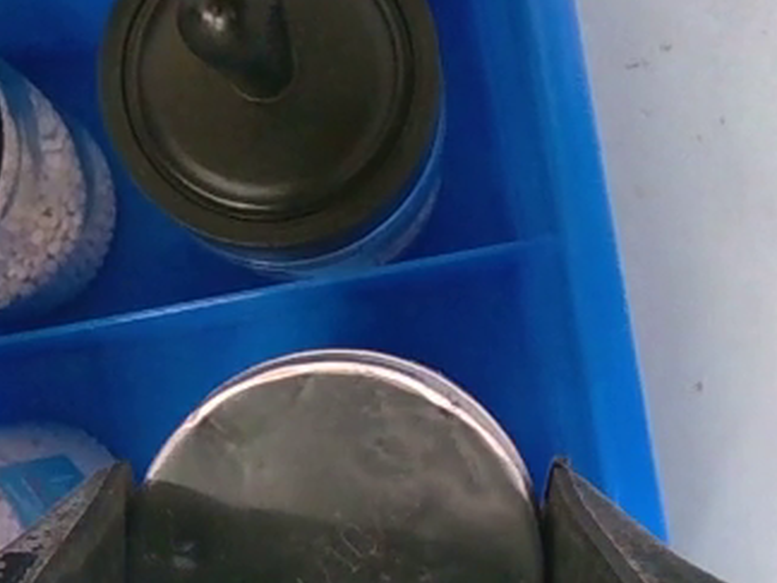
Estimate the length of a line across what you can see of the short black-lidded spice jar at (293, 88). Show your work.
True size ≈ 6.1 cm
Edges: (101, 88), (442, 88)
Size in pixels = 442 − 101 = 341 px
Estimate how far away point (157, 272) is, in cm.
29.6
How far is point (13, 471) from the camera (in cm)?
22.4
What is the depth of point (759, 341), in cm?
29.2
